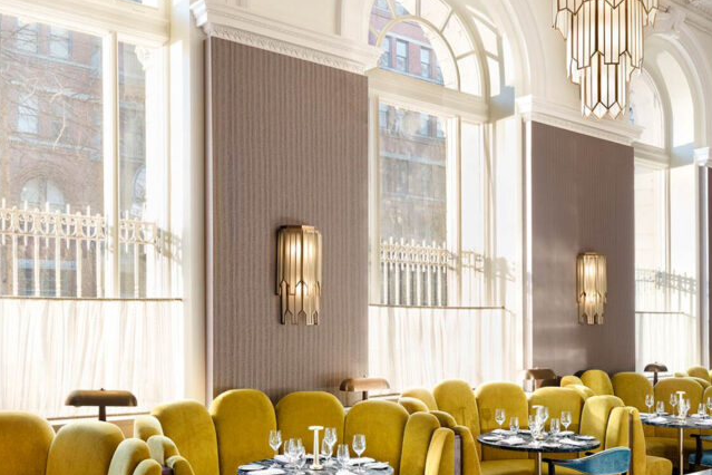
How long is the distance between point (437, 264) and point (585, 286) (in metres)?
1.71

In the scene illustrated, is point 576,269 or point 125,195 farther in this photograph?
point 576,269

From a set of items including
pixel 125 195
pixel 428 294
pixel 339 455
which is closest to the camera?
pixel 339 455

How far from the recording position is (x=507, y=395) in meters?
7.01

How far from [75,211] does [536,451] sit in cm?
360

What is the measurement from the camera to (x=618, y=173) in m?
8.87

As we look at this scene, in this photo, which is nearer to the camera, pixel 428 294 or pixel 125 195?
pixel 125 195

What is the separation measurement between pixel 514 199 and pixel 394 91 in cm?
162

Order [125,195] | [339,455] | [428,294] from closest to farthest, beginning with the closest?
1. [339,455]
2. [125,195]
3. [428,294]

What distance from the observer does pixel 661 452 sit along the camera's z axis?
7399 millimetres

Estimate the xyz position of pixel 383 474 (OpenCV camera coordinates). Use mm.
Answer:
(160, 1353, 4538)

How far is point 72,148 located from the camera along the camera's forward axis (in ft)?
18.4

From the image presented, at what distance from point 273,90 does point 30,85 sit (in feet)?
5.39

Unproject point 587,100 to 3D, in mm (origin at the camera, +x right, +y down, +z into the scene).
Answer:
(1227, -721, 4217)

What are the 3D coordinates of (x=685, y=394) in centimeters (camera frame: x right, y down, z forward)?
(339, 161, 803)

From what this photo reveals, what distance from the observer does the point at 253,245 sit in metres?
5.86

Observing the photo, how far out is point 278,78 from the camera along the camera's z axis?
240 inches

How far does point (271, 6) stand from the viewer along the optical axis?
6121 mm

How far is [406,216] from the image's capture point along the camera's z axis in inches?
292

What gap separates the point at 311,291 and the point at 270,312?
0.35 m

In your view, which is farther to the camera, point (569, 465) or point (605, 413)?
point (605, 413)

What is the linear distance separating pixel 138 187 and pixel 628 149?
18.6ft

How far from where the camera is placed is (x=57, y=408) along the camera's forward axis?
5.34 metres
